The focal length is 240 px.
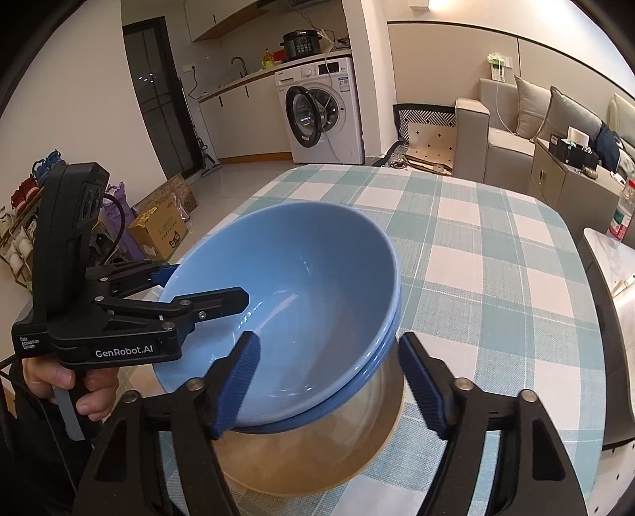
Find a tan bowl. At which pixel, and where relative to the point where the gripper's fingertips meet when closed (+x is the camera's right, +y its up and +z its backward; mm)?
[318,457], offset (-10, -105, -20)

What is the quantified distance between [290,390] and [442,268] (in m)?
0.239

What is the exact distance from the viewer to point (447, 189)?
1.405 feet

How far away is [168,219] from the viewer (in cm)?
121.1

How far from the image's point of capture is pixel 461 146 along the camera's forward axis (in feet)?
3.398

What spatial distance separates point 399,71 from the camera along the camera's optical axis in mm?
1391

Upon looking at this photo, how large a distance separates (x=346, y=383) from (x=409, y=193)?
1.393 feet

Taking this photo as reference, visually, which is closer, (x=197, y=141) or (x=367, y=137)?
(x=367, y=137)

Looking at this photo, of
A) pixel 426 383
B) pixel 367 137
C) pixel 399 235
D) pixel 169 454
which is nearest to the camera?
pixel 426 383

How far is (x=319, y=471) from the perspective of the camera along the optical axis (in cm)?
13.8

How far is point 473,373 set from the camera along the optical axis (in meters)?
0.190

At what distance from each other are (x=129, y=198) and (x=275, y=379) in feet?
6.057

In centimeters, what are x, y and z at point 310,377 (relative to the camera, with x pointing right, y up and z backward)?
(-1.2, -6.8, -15.0)

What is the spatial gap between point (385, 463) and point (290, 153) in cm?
223.6

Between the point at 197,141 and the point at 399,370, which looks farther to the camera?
the point at 197,141

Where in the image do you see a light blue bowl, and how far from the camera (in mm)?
(302, 286), 202 mm

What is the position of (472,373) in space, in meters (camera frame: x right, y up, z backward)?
(0.137, -0.095, -0.190)

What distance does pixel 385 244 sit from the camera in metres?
0.137

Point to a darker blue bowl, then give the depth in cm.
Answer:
[358,385], 9.6 cm

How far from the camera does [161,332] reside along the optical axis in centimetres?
9.6
